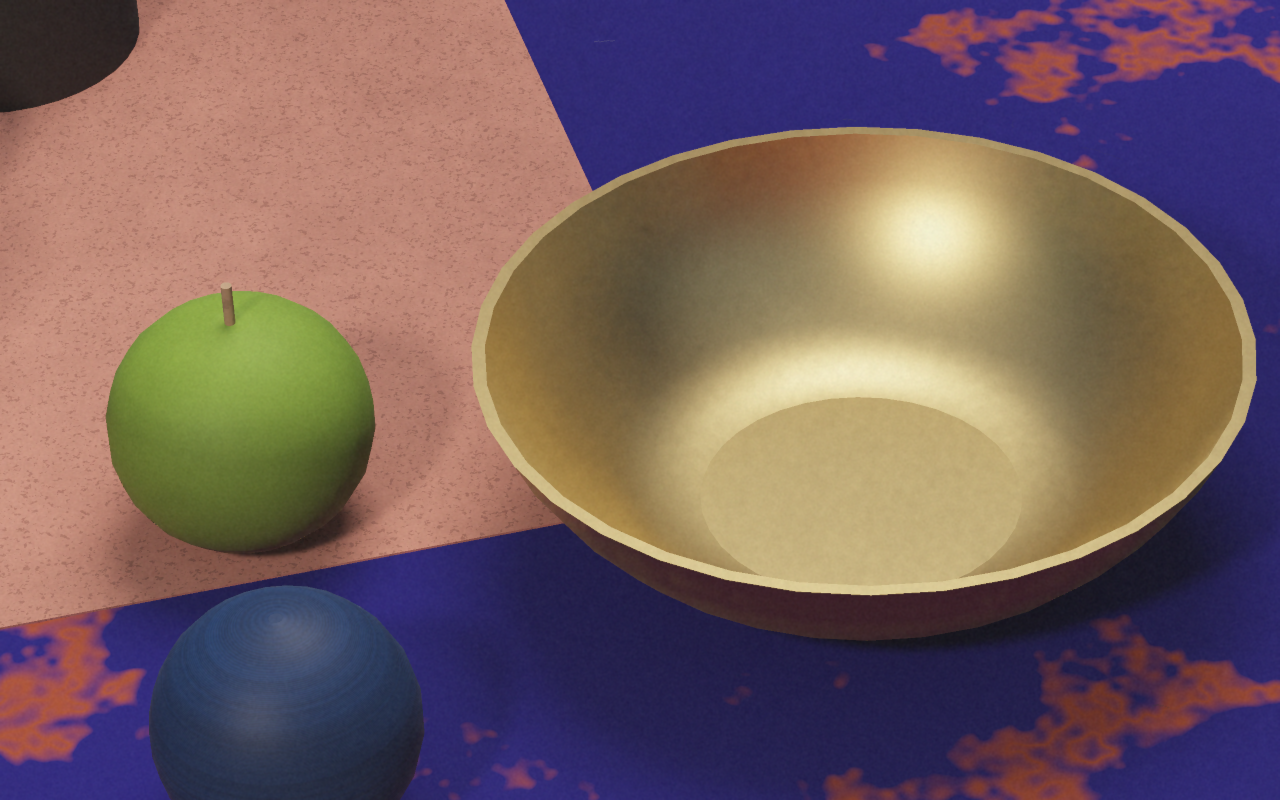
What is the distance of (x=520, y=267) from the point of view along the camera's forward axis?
0.92 metres

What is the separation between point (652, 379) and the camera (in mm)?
940

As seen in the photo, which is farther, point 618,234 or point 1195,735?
point 618,234

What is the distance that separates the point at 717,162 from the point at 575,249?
4.4cm

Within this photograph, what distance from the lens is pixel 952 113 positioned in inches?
41.42

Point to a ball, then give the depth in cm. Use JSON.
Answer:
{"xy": [286, 703], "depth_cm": 79.7}

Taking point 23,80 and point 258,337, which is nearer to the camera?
point 258,337

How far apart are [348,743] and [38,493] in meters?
0.16

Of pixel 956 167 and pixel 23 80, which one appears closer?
pixel 956 167

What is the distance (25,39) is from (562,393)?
21.7cm

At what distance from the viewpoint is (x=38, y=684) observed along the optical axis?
2.887ft

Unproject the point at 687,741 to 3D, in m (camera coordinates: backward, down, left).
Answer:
(-0.859, 0.074, -0.010)

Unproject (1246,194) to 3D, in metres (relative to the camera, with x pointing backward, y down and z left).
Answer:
(-1.018, -0.052, -0.155)

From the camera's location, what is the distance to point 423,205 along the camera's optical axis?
1024mm

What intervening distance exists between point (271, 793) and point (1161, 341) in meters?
0.25

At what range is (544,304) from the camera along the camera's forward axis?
0.93m

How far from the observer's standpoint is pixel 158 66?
1080mm

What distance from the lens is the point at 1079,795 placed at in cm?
84.3
